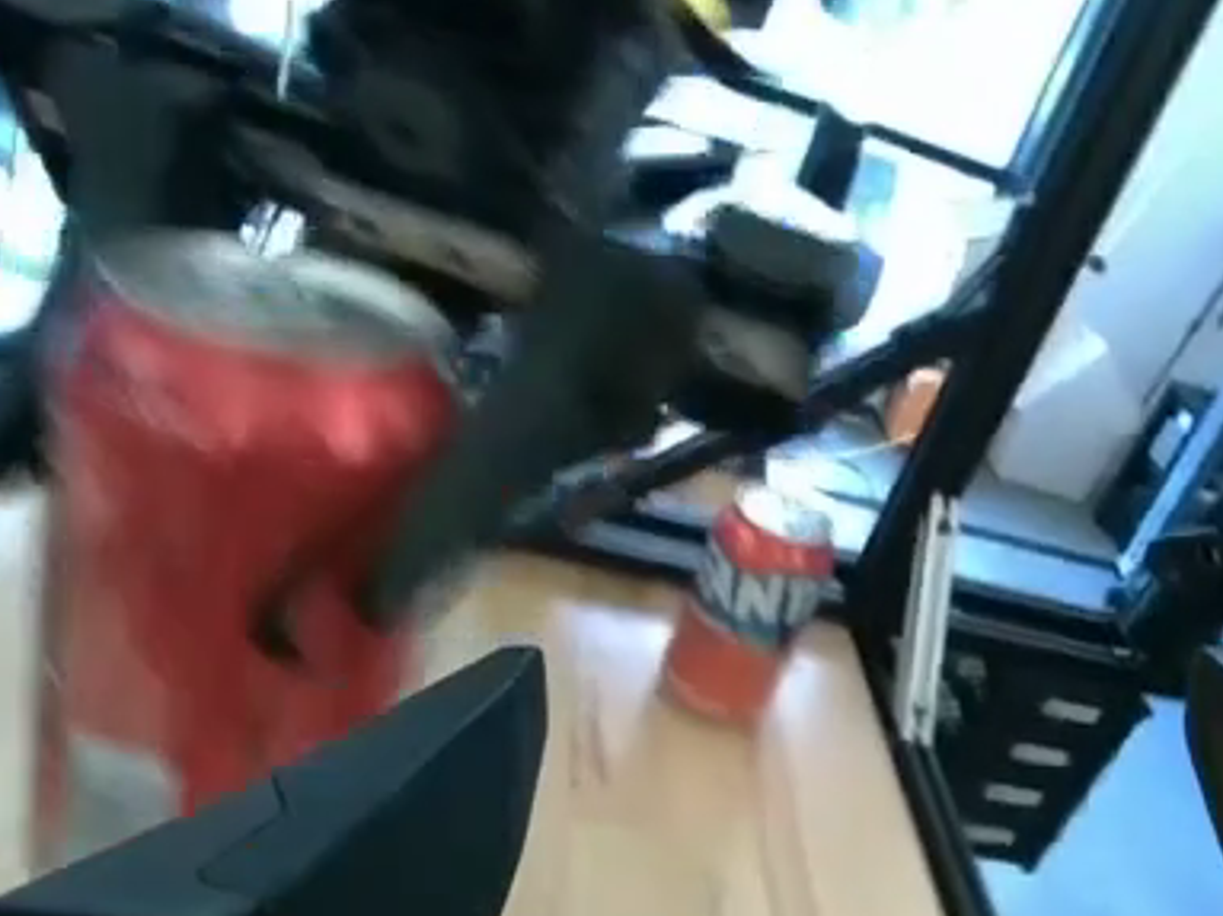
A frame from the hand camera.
Tell me the actual length of the red can seen at [767, 566]. Answer in a sentence.
Answer:
I'd say 12.6 cm.
Estimate depth: the red can seen at [767, 566]. Answer in a sentence.
Answer:
Its depth is about 51.8 cm.
Grasp planning: width of the red can seen at [767, 566]? Tell me briefly.
Answer:
Somewhere near 6.2 cm.
